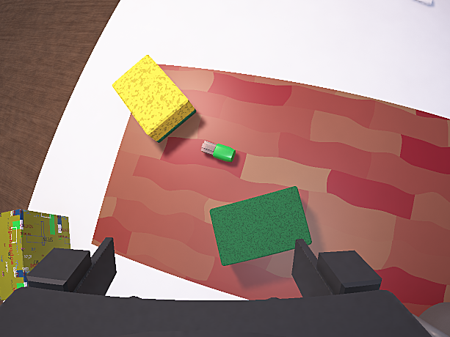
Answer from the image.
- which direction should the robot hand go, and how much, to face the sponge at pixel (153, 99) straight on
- 5.7 centimetres to the left / 7.0 centimetres up
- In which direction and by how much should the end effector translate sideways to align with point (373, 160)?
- 17.5 centimetres to the right
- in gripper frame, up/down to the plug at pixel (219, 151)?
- 1.4 centimetres up
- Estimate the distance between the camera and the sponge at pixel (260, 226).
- 28.7 centimetres
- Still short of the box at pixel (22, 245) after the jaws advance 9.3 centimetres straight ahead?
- yes
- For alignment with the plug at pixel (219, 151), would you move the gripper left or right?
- right
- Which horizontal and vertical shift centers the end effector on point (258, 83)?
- 6.0 centimetres to the right / 8.9 centimetres up
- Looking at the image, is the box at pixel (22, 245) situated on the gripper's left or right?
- left
